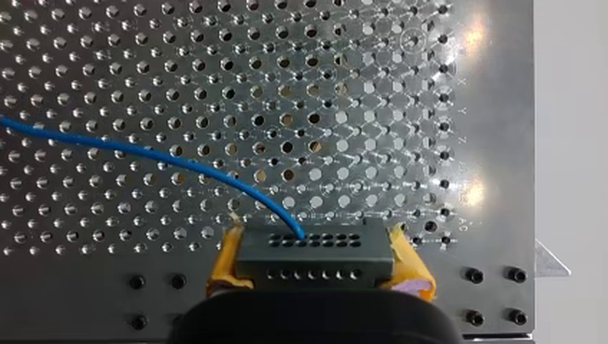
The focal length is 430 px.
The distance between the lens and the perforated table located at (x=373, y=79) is 30.2 cm.
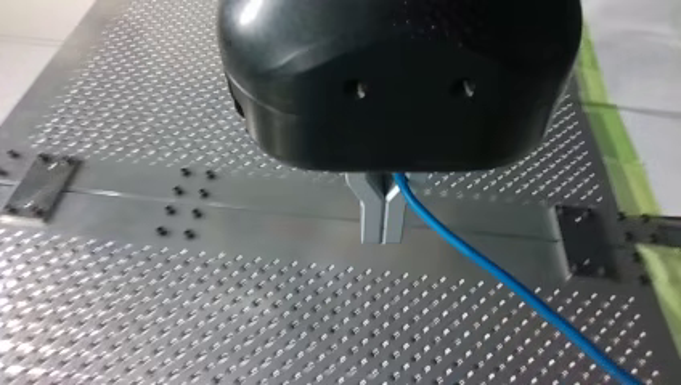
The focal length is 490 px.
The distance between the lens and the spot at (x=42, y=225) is 53.7 cm.
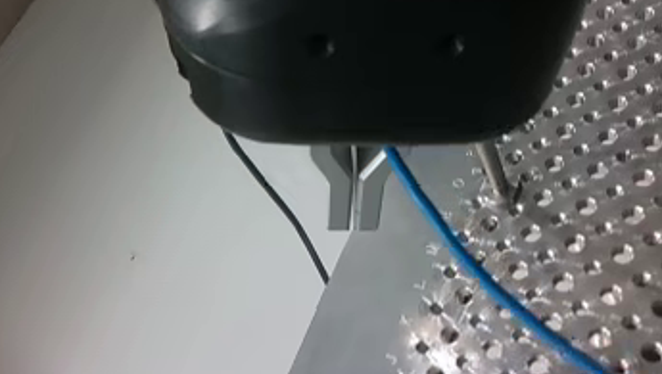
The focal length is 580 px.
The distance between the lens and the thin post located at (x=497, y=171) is 28.2 cm.
